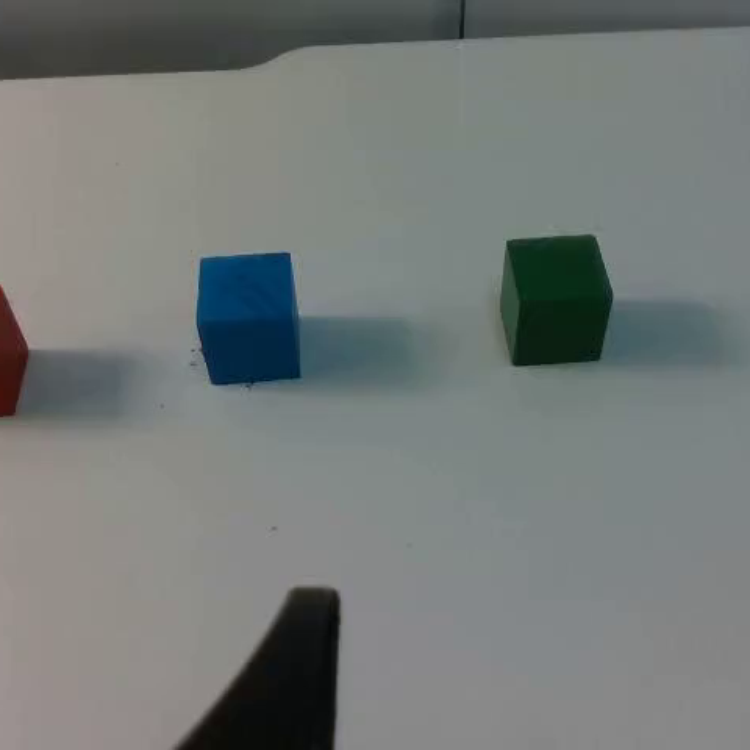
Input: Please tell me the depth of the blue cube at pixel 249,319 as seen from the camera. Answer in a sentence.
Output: From where the picture was taken, the blue cube at pixel 249,319 is about 48.2 cm away.
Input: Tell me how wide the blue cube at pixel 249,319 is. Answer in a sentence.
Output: A gripper closing on the blue cube at pixel 249,319 needs an opening of about 5.0 cm.
